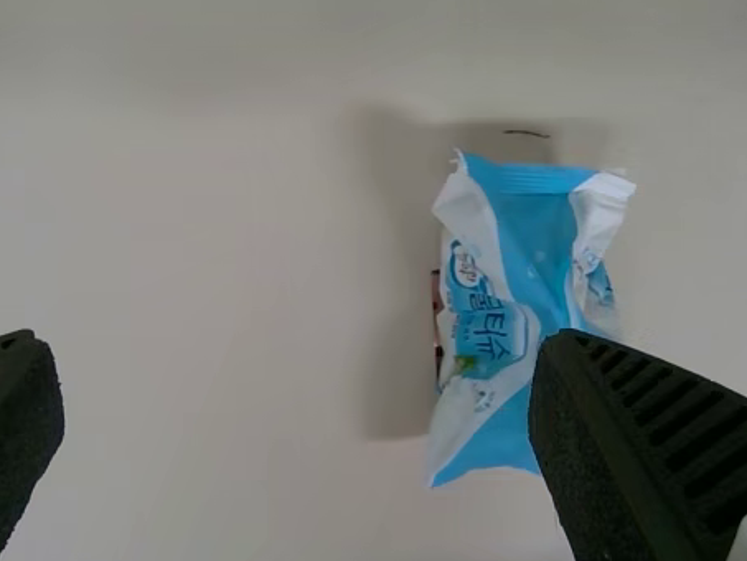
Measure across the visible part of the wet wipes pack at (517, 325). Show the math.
Actual span ≈ 11.5 cm
Opposite edges: (499, 466), (538, 165)
Apparent span = √((538 - 499)² + (466 - 165)²) = 304 px
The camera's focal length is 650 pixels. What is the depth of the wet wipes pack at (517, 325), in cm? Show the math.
Distance from the camera = focal length · actual span / apparent span = 650 · 11.5 / 304 = 24.6 cm
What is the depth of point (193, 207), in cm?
24.9
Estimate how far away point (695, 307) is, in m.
0.328
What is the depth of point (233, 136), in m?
0.251
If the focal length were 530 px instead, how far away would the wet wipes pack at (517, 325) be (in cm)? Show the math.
Distance from the camera = focal length · actual span / apparent span = 530 · 11.5 / 304 = 20.0 cm
